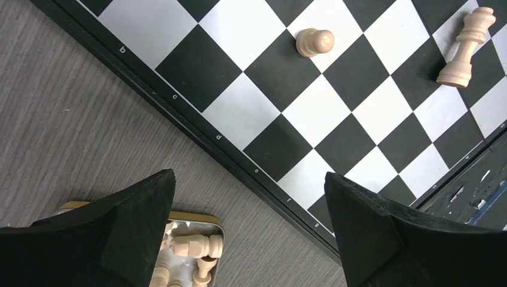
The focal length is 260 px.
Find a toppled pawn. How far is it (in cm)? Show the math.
Location: (315, 40)
Opposite edges: (315, 28), (315, 55)
Apparent span = 55 − 28 = 27 px
Actual span ≈ 1.4 cm
Depth = focal length × actual span ÷ apparent span = 260 × 1.4 ÷ 27 = 13.5 cm
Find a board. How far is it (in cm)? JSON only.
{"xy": [345, 112], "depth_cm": 17.5}
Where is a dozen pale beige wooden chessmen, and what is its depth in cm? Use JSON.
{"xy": [455, 76], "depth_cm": 16.9}
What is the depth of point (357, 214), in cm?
10.3
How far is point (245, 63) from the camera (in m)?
0.152
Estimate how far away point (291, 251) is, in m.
0.233
